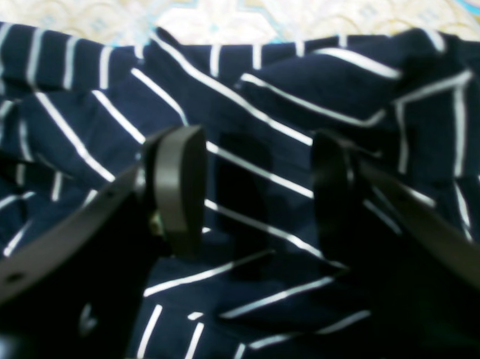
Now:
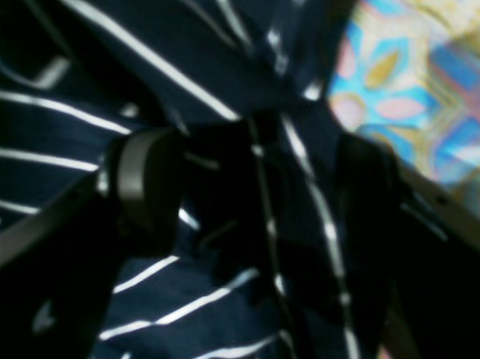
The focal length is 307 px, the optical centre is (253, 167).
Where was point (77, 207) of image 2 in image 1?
on the gripper
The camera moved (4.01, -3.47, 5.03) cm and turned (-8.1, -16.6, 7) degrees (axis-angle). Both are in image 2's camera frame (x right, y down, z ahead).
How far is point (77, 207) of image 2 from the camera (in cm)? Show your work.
Same point in image 1: it moves with the camera, so can't triangulate
Estimated depth ≈ 7.1 cm
